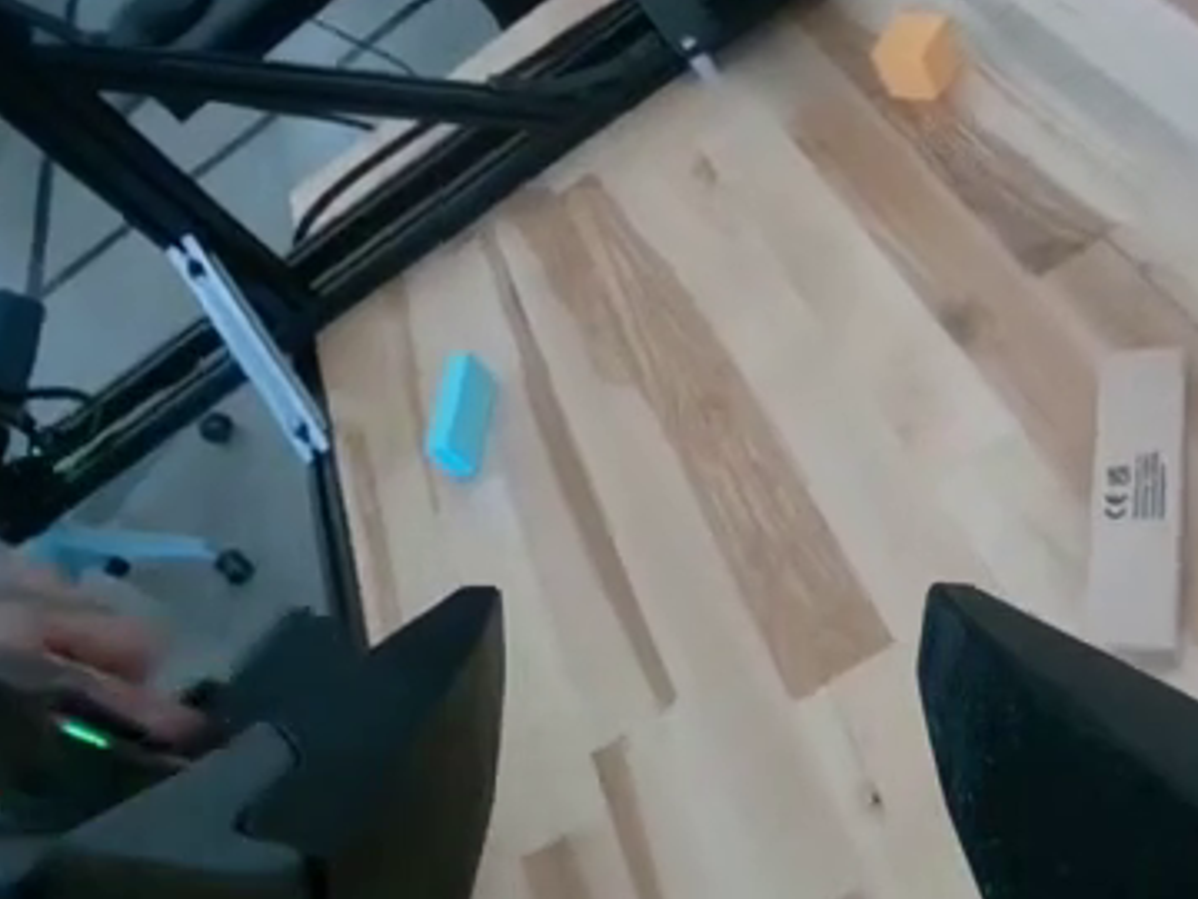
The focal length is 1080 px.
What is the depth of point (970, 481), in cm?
43.6
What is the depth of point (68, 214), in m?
3.451
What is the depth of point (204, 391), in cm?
74.2
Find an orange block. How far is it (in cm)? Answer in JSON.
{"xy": [916, 54], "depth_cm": 54.3}
